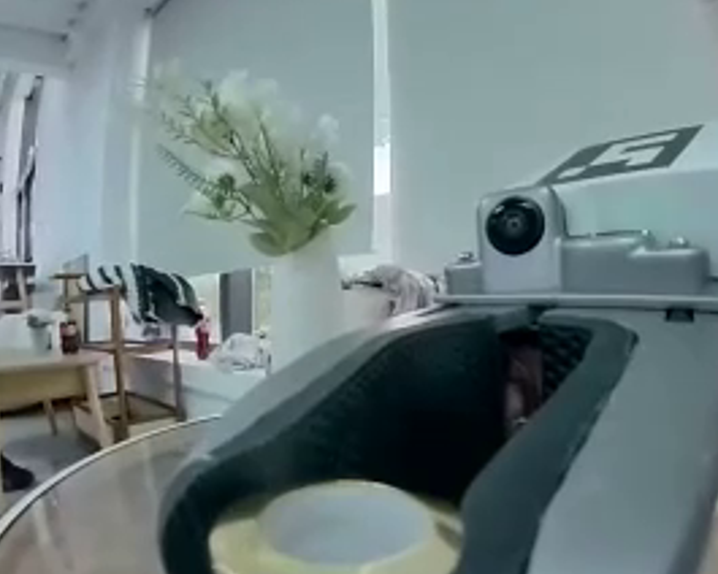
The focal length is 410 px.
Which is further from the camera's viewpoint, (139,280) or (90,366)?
(139,280)

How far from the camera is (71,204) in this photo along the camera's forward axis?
264.8 centimetres

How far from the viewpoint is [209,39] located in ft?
6.339

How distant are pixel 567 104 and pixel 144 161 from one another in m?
2.203

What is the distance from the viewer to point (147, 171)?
2.251 m

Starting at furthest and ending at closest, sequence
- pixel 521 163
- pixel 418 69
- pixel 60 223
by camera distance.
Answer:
pixel 60 223 → pixel 418 69 → pixel 521 163

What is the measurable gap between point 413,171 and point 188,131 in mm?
943

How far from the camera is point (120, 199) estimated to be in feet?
7.563

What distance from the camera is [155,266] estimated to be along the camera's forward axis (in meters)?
2.137

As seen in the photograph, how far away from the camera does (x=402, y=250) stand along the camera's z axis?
4.018 feet

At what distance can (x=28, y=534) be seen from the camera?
0.161 metres

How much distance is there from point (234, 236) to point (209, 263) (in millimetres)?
207

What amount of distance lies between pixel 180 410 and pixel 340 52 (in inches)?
58.74

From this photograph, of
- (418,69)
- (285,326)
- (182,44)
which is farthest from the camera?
(182,44)

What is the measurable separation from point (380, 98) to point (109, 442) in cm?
151.5

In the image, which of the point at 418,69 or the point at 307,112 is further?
the point at 307,112

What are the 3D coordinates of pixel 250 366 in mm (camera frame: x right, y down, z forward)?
(-366, 262, 1334)

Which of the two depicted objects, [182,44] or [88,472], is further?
[182,44]

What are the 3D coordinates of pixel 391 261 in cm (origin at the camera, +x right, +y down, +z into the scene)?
(9.6, -7.8, 124.3)

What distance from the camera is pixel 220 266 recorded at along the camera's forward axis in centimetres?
174.4

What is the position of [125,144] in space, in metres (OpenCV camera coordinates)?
(-1.387, -0.933, 2.330)

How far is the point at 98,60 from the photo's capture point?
2.444m

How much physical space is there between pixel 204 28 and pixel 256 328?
1.592 metres
